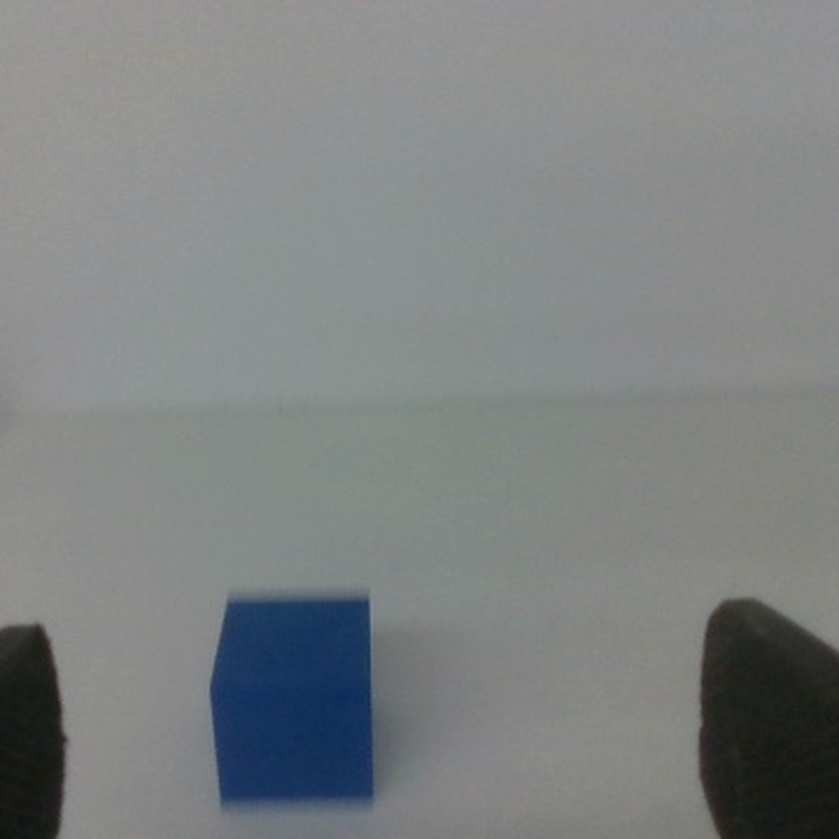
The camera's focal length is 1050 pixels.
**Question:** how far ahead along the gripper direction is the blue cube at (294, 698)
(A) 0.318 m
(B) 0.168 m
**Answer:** B

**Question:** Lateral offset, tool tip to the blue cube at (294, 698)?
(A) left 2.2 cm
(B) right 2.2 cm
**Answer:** A

